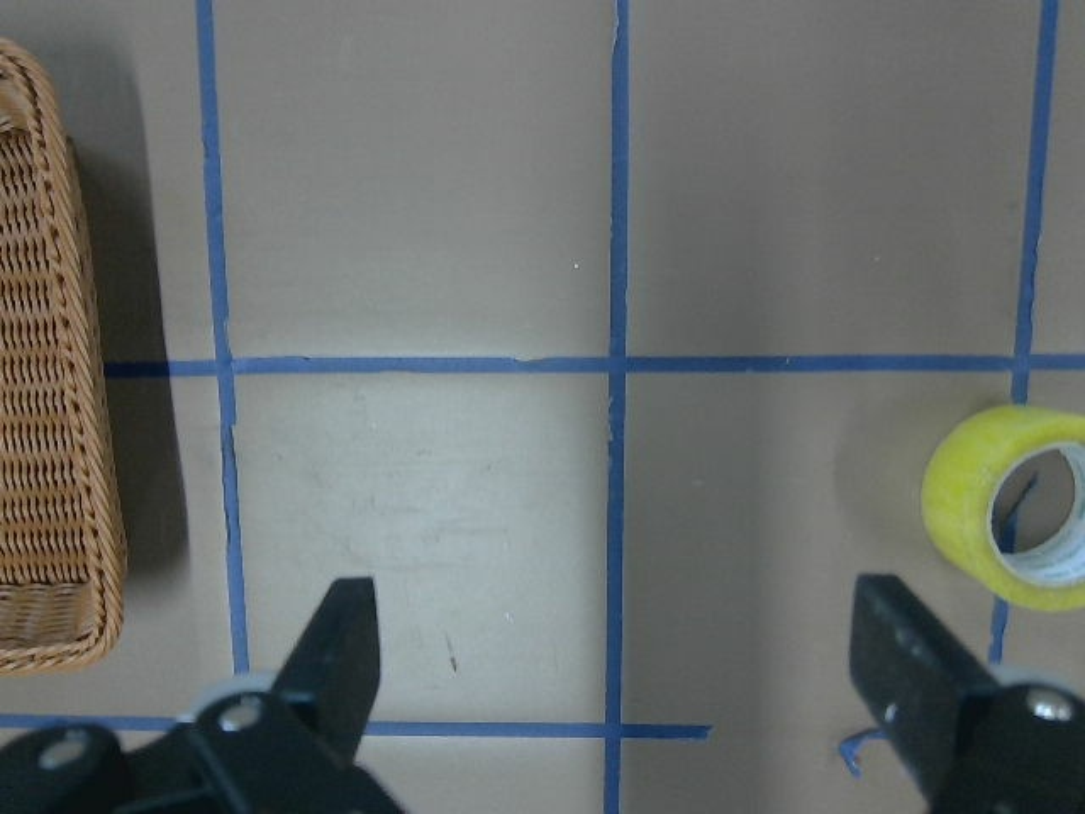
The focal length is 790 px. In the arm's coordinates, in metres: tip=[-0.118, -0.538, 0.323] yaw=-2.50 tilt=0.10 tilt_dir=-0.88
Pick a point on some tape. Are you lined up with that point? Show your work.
Tape: pixel (1041, 577)
Where the gripper would land: (591, 409)
Error right in the image ≈ 0.254 m
Error up in the image ≈ -0.095 m
Image right, in the arm's axes = (cos(yaw), sin(yaw)) = (cos(-2.50), sin(-2.50)) = (-0.801, -0.598)
Image up, in the arm's axes = (-sin(yaw), cos(yaw)) = (0.598, -0.801)
Move = error right · image right + error up · image up = 0.254 · (-0.801, -0.598) + (-0.095) · (0.598, -0.801) = (-0.260, -0.076) m
New position = tip + move = (-0.118, -0.538) + (-0.260, -0.076) = (-0.378, -0.614) m
Distance to move = √((-0.260)² + (-0.076)²) = 0.271 m
Lined up (within 0.02 m)? 0.271 ≥ 0.02, so no
